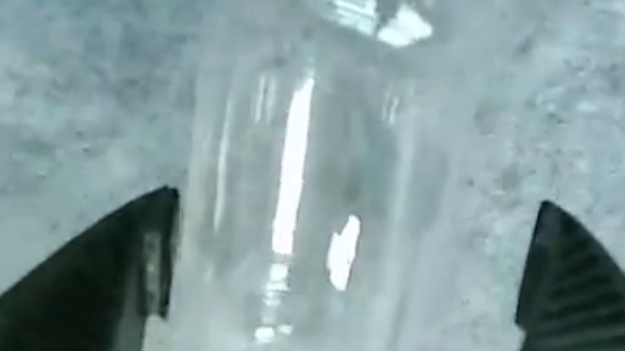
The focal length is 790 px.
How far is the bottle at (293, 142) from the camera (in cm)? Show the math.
True size ≈ 4.9 cm
Edge pixels: (195, 129), (451, 164)
Apparent size = sqrt((451 - 195)^2 + (164 - 129)^2) = 258 px
Distance = focal length * true size / apparent size = 790 * 4.9 / 258 = 15.0 cm
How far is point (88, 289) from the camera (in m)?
0.102
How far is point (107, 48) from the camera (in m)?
0.139
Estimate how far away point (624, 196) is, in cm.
15.1
